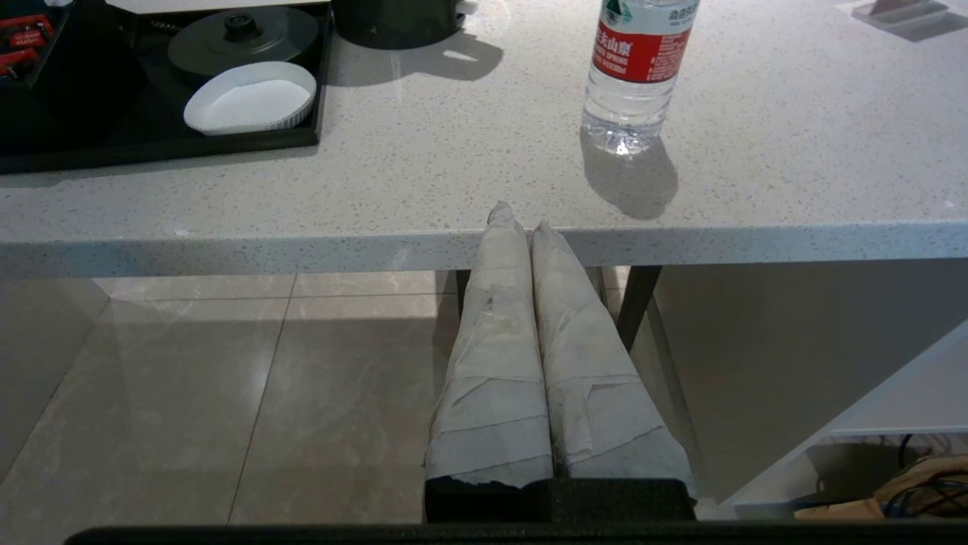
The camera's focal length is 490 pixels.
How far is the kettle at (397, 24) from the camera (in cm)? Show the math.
Real span ≈ 11.9 cm
Edge pixels: (335, 24), (460, 24)
Span in pixels = 460 − 335 = 125 px
Distance = focal length × real span / span in pixels = 490 × 11.9 / 125 = 46.6 cm
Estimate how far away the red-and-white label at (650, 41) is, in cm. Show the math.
Real span ≈ 5.7 cm
Edge pixels: (595, 41), (687, 41)
Span in pixels = 687 − 595 = 92 px
Distance = focal length × real span / span in pixels = 490 × 5.7 / 92 = 30.4 cm
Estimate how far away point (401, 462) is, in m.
1.081
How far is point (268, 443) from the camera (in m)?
1.108
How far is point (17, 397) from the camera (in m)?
1.097
